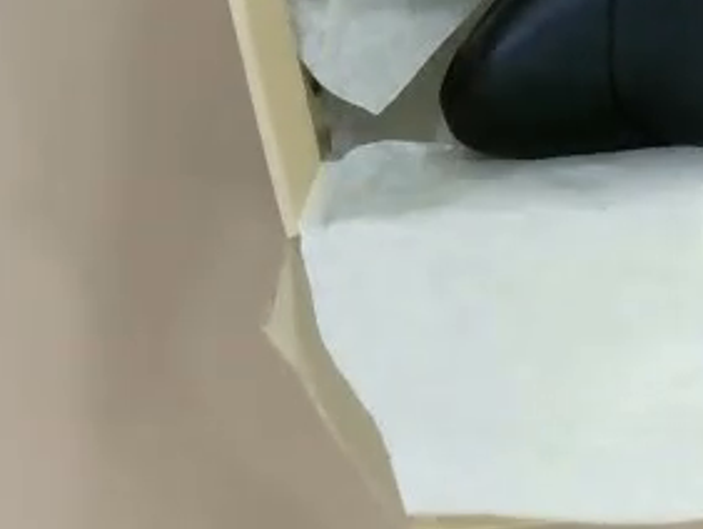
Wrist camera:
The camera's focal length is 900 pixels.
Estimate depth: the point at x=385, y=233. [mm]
287
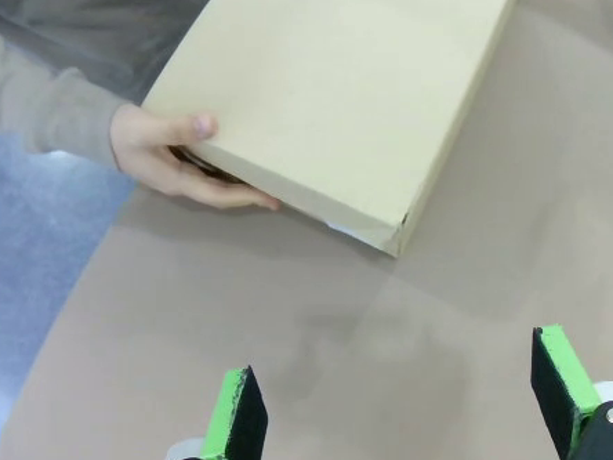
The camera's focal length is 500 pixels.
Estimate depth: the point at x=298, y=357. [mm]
427
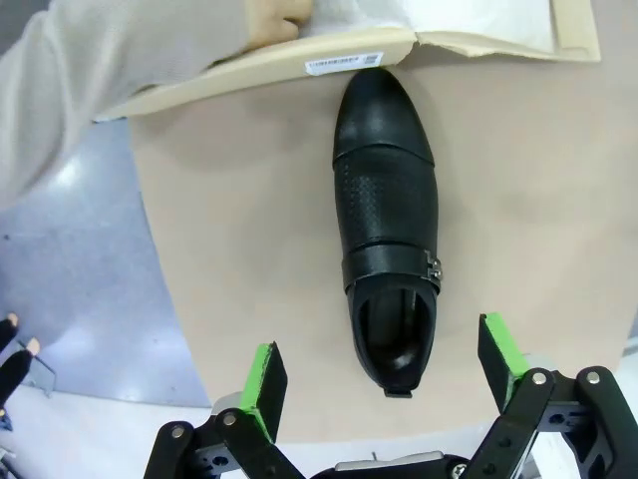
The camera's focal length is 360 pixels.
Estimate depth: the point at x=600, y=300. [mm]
363
